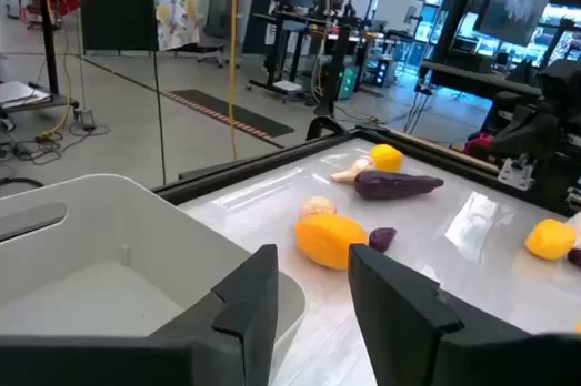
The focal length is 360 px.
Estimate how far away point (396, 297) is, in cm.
7.2
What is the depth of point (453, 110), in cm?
496.4
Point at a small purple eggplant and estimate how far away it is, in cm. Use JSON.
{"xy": [580, 256], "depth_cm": 45.7}
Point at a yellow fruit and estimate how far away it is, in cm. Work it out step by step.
Position in the image: (326, 232)
Opposite edges: (311, 259), (343, 217)
Size in the image = √((343 - 311)² + (259 - 217)²) = 53 px
Physical size ≈ 5.3 cm
Distance from the camera = focal length · physical size / size in the image = 360 · 5.3 / 53 = 36.0 cm
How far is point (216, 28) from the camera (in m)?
5.948
